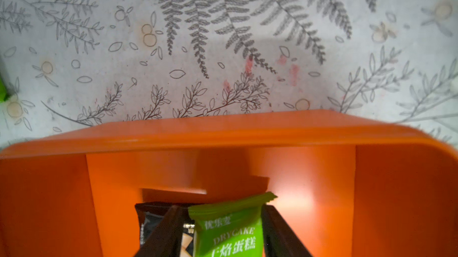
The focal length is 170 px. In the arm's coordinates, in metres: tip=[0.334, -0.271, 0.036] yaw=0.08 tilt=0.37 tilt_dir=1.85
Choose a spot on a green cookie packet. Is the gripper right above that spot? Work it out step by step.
Green cookie packet: pixel (229, 237)
Spot straight below the gripper: (219, 209)
Offset right in the image ≈ 0.006 m
Offset up in the image ≈ -0.015 m
Image right, in the arm's axes = (cos(yaw), sin(yaw)) = (cos(0.08), sin(0.08)) = (0.997, 0.080)
Image up, in the arm's axes = (-sin(yaw), cos(yaw)) = (-0.080, 0.997)
Move = offset right × image right + offset up × image up = 0.006 × (0.997, 0.080) + (-0.015) × (-0.080, 0.997) = (0.007, -0.014) m
New position = tip + move = (0.334, -0.271) + (0.007, -0.014) = (0.341, -0.285) m
Length of the move = √(0.007² + (-0.014)²) = 0.016 m
Lined up (within 0.02 m)? 0.016 < 0.02, so yes
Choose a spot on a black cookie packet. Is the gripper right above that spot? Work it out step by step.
Black cookie packet: pixel (146, 223)
Spot straight below the gripper: (219, 209)
Offset right in the image ≈ -0.048 m
Offset up in the image ≈ -0.016 m
Image right, in the arm's axes = (cos(yaw), sin(yaw)) = (cos(0.08), sin(0.08)) = (0.997, 0.080)
Image up, in the arm's axes = (-sin(yaw), cos(yaw)) = (-0.080, 0.997)
Move = offset right × image right + offset up × image up = -0.048 × (0.997, 0.080) + (-0.016) × (-0.080, 0.997) = (-0.047, -0.020) m
New position = tip + move = (0.334, -0.271) + (-0.047, -0.020) = (0.287, -0.291) m
Length of the move = √((-0.047)² + (-0.020)²) = 0.051 m
Lined up (within 0.02 m)? 0.051 ≥ 0.02, so no
